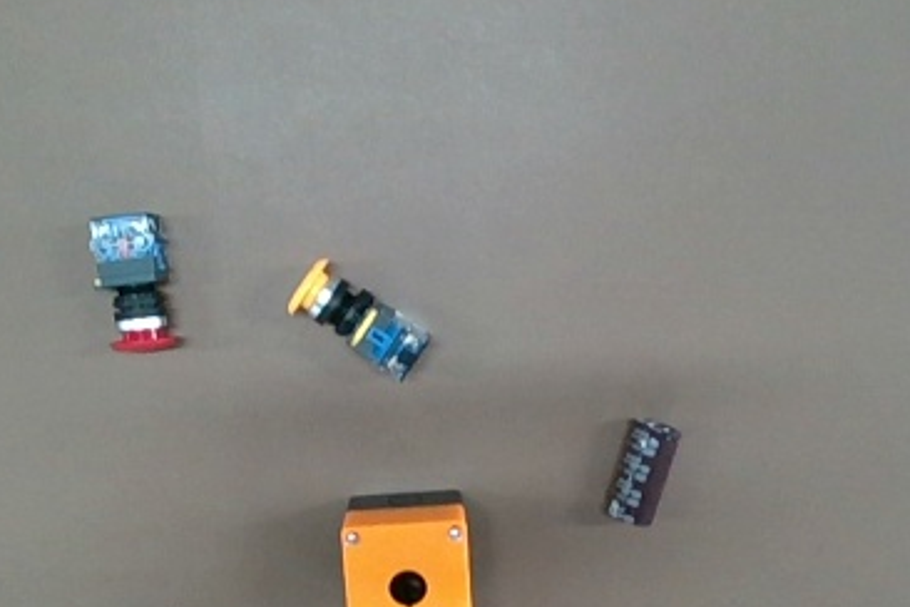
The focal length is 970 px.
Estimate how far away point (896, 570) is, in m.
0.626
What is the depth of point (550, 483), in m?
0.608
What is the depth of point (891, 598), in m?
0.630
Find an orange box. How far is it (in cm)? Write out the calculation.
Position in the image: (406, 541)
Edges: (344, 576), (468, 568)
Size in the image = sqrt((468 - 344)^2 + (576 - 568)^2) = 124 px
True size: about 7.1 cm
Depth = focal length * true size / size in the image = 970 * 7.1 / 124 = 55.5 cm
